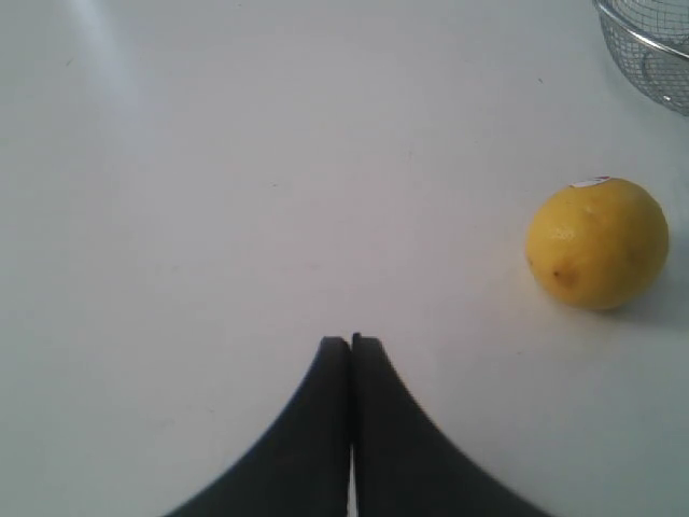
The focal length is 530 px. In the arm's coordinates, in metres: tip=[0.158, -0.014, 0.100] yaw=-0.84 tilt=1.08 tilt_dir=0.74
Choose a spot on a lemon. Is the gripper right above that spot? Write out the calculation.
Lemon: at (596, 239)
Going straight down, the gripper lands at: (349, 509)
Error right in the picture ~ 0.100 m
Error up in the picture ~ 0.086 m
Picture right, in the arm's axes = (cos(yaw), sin(yaw)) = (cos(-0.84), sin(-0.84)) = (0.667, -0.745)
Picture up, in the arm's axes = (-sin(yaw), cos(yaw)) = (0.745, 0.667)
Move = error right * picture right + error up * picture up = 0.100 * (0.667, -0.745) + 0.086 * (0.745, 0.667) = (0.131, -0.017) m
New position = tip + move = (0.158, -0.014) + (0.131, -0.017) = (0.289, -0.031) m
Distance to move = sqrt(0.131**2 + (-0.017)**2) = 0.132 m
Lined up (within 0.02 m)? 0.132 >= 0.02, so no
